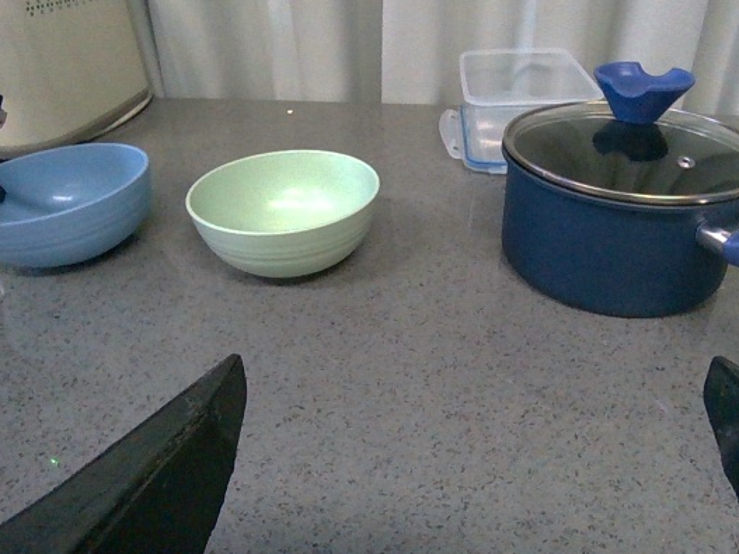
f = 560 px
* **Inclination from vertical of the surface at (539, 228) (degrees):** 4 deg
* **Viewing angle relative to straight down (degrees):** 56 deg
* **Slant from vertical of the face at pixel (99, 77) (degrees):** 2 deg
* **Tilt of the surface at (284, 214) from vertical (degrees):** 53 deg
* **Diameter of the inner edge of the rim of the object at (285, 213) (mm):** 126 millimeters
